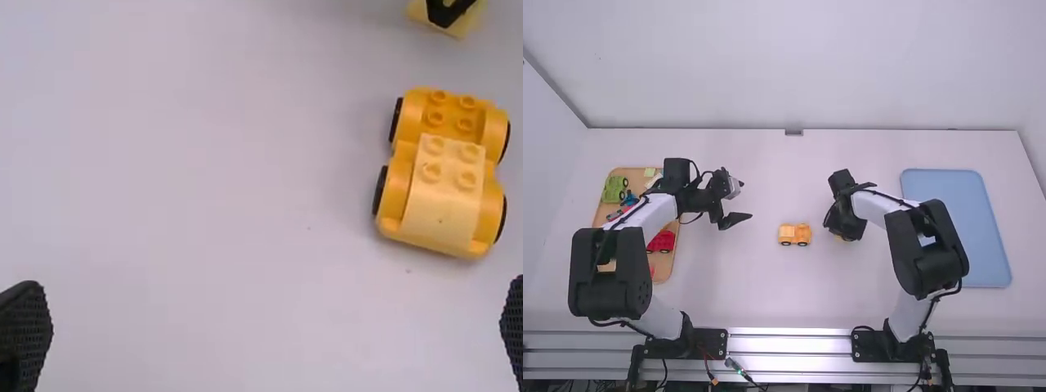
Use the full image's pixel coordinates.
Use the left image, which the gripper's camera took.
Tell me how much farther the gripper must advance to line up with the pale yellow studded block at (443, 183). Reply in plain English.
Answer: Moving straight along its axis, the tool tip reaches the level of the pale yellow studded block at (443, 183) after 4.6 inches.
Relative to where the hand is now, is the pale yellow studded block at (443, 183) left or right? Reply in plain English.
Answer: Relative to the gripper, the pale yellow studded block at (443, 183) is on the right.
